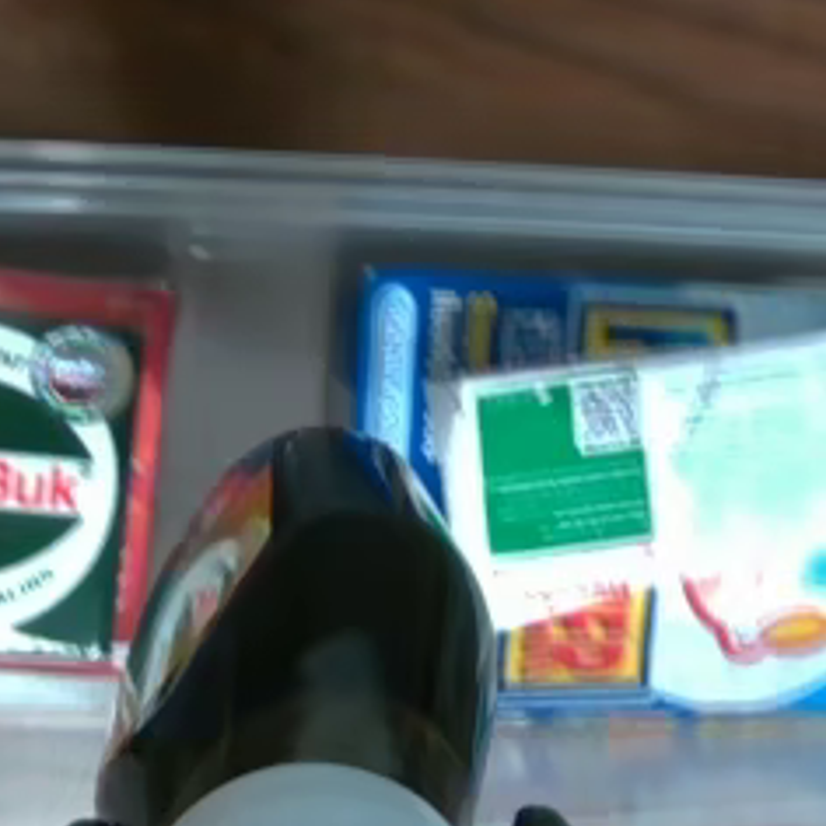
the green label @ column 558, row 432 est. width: 3 cm
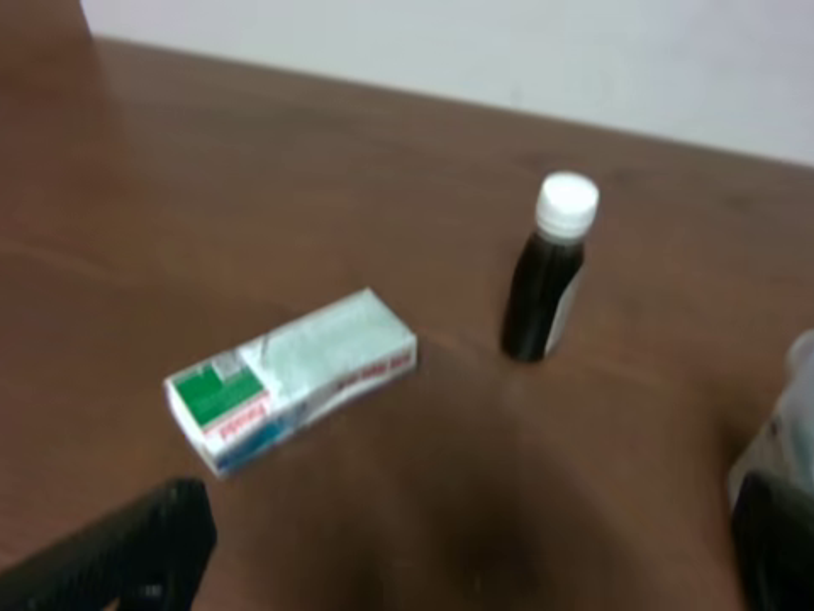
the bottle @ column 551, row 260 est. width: 3 cm
